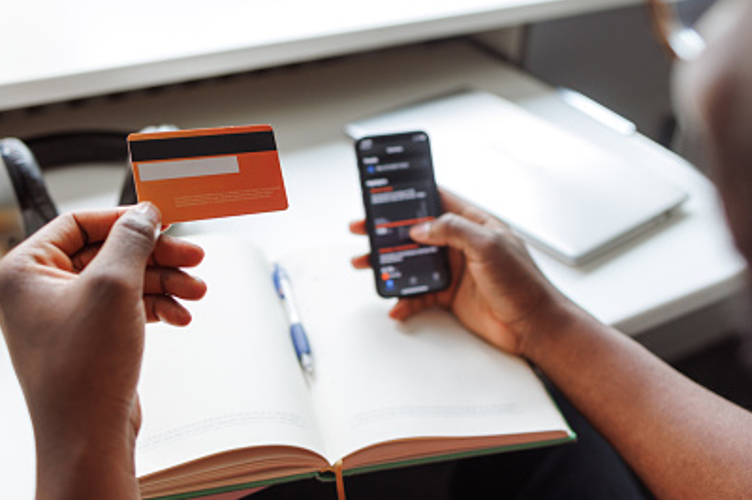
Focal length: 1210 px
Width-wise, the smartphone at <401, 211> comes in at 6.0 centimeters.
The physical length of the smartphone at <401, 211> comes to roughly 13.1 centimeters.
From where the picture was taken, the ballpoint pen is about 92.8 centimeters away.
Tip to tip, the headphone ear cup at <27, 183> measures about 7.4 centimeters.
